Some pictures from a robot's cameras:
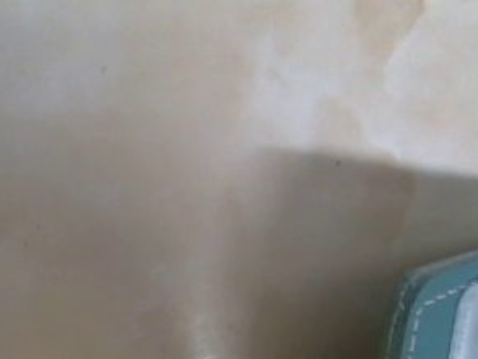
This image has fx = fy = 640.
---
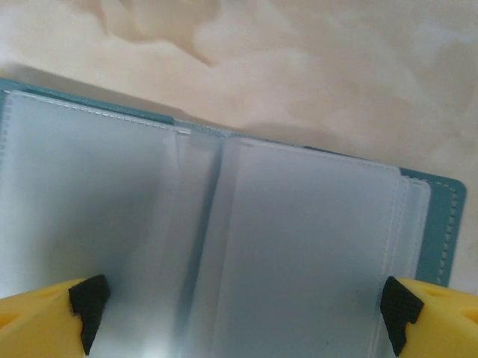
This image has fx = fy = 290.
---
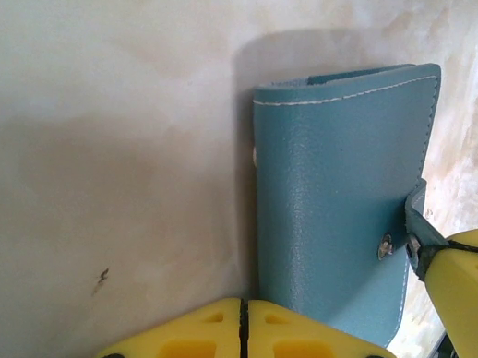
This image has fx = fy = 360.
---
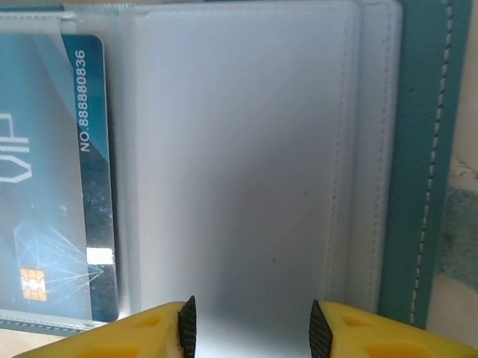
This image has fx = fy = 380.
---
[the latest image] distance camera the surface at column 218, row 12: From where the picture was taken, the surface at column 218, row 12 is about 8.8 centimetres away.
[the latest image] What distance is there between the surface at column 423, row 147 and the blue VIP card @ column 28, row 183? Going straight from the surface at column 423, row 147 to the blue VIP card @ column 28, row 183 covers 10.5 centimetres.
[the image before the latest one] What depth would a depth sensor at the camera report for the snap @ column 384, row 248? The range from the camera to the snap @ column 384, row 248 is 11.8 centimetres.
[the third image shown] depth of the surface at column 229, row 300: The depth at the surface at column 229, row 300 is 8.7 centimetres.
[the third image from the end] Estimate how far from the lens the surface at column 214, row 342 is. Seen from the camera, the surface at column 214, row 342 lies at a depth of 9.7 centimetres.
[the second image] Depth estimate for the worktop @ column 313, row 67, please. The depth at the worktop @ column 313, row 67 is 10.1 centimetres.
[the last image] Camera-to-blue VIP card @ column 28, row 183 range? The blue VIP card @ column 28, row 183 has a depth from the camera of 11.1 centimetres.
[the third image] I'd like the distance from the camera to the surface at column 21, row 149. The camera is separated from the surface at column 21, row 149 by 5.2 centimetres.
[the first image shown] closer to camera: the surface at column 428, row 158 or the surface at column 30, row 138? Measured from the camera, the closer of the surface at column 428, row 158 and the surface at column 30, row 138 is the surface at column 30, row 138.
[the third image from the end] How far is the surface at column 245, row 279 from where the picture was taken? The distance between the camera and the surface at column 245, row 279 comes out to 9.6 centimetres.
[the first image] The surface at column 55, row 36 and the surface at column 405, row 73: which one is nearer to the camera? Of the surface at column 55, row 36 and the surface at column 405, row 73, the shallower in depth is the surface at column 55, row 36.
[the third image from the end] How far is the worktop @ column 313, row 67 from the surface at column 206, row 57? A string stretched from the worktop @ column 313, row 67 to the surface at column 206, row 57 would measure 3.7 centimetres.
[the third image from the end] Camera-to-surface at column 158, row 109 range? Along the camera's viewing axis, the surface at column 158, row 109 is 9.7 centimetres out.
